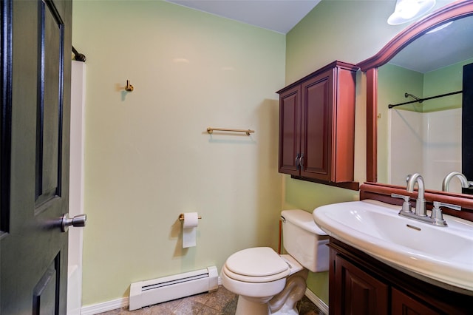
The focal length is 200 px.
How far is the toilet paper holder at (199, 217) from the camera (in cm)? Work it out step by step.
Endpoints: (178, 218), (201, 216)
Physical size ~ 19.9 cm
Size in pixels = sqrt((201 - 178)**2 + (218 - 216)**2) = 23 px
Depth = focal length * physical size / size in pixels = 200 * 19.9 / 23 = 173.0 cm
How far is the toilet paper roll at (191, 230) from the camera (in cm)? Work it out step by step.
Endpoints: (191, 212), (188, 247)
Physical size ~ 30.1 cm
Size in pixels = sqrt((191 - 188)**2 + (247 - 212)**2) = 35 px
Depth = focal length * physical size / size in pixels = 200 * 30.1 / 35 = 172.0 cm
